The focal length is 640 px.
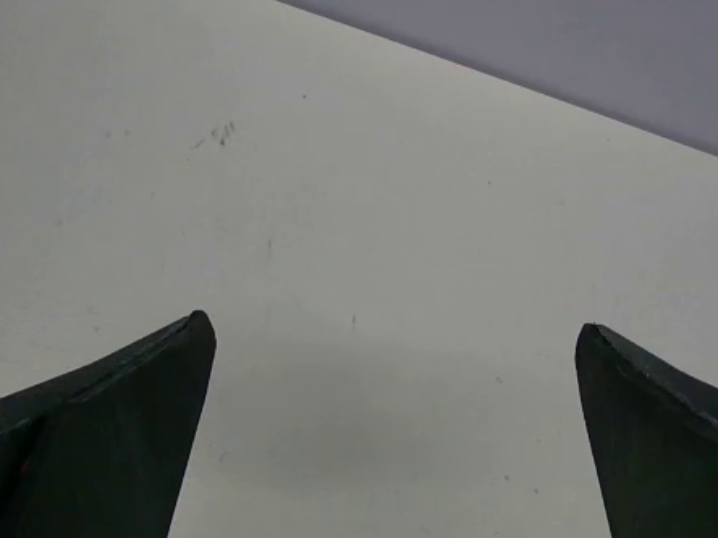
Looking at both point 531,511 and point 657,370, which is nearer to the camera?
point 657,370

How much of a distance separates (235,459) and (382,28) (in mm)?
430

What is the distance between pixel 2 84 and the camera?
0.48 meters

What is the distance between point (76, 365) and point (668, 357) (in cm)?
49.2

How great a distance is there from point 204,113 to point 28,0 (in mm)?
160

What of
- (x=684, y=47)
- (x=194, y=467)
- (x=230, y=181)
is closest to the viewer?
(x=194, y=467)

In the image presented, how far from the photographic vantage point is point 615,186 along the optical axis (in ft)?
2.13

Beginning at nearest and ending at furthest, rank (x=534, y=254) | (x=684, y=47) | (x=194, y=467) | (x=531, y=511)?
(x=194, y=467) → (x=531, y=511) → (x=534, y=254) → (x=684, y=47)

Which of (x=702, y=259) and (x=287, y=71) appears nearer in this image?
(x=287, y=71)

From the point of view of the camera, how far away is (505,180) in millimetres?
600

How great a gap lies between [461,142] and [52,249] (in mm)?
361

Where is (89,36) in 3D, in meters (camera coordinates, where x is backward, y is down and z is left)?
(-0.521, -0.186, 0.214)

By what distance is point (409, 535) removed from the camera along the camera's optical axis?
16.78 inches

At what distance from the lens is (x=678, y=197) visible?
67.6 cm

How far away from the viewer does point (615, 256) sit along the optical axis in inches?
23.75

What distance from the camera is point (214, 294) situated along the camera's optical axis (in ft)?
1.51

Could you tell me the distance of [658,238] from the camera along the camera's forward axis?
636mm

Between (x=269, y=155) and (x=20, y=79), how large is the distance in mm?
186

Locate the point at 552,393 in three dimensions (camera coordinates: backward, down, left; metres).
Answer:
(-0.510, 0.103, -0.160)

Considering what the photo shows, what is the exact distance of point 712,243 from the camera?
26.01 inches

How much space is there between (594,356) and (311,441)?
328mm

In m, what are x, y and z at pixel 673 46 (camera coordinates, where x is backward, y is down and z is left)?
(-0.607, -0.226, -0.318)

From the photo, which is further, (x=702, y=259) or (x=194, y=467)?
(x=702, y=259)
